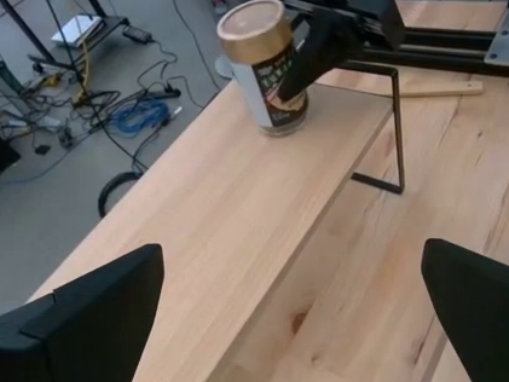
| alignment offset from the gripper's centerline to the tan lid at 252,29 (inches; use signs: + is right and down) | (-1, -3) |
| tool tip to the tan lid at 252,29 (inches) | 10 |
